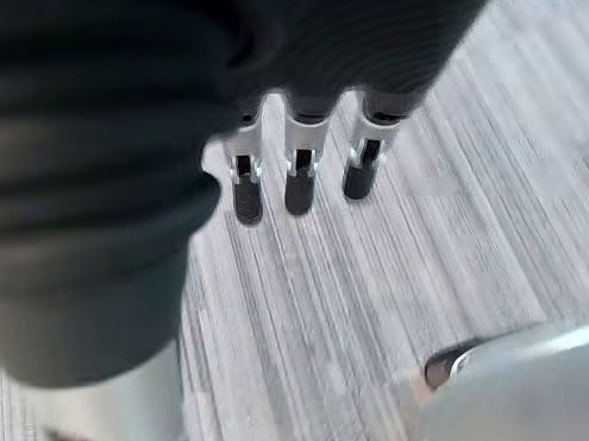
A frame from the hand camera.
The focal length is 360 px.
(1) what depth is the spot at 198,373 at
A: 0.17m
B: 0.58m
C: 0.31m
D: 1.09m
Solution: B
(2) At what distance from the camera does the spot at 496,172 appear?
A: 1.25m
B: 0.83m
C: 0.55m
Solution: C
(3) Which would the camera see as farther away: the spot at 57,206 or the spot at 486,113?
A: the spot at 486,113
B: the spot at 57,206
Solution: A
